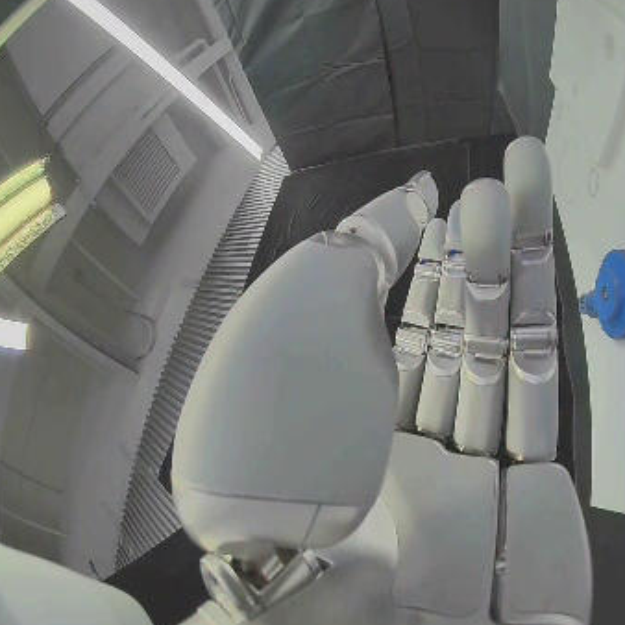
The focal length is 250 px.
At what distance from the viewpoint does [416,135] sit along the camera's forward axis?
104.7 cm

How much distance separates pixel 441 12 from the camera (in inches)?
23.19

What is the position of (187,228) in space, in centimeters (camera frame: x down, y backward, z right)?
(-45.4, -166.9, -90.6)

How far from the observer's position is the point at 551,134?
188mm

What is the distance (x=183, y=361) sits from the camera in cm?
129.5

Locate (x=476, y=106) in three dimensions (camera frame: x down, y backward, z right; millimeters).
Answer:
(-762, -817, 719)

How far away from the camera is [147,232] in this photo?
1.605 meters

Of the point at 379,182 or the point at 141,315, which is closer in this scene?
the point at 379,182

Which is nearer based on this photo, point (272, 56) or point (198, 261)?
point (272, 56)

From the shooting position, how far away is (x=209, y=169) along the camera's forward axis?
184.2 cm

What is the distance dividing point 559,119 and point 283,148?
138.9 centimetres

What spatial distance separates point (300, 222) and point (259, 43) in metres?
0.734

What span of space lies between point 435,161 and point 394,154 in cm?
22.5

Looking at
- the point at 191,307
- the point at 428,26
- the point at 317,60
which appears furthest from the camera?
the point at 191,307

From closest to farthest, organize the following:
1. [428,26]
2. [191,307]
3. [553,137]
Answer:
[553,137] → [428,26] → [191,307]

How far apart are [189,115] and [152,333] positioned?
133.1 cm

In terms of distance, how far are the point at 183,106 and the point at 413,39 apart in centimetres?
169.7

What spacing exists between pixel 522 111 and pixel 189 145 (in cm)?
213.4

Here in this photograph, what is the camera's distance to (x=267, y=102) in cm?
113.7

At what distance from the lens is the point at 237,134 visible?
1599 mm

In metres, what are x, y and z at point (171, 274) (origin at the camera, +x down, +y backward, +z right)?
(-0.181, -1.561, -0.951)

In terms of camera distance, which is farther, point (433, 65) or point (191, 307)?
point (191, 307)

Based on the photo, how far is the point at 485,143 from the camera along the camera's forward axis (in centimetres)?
87.3
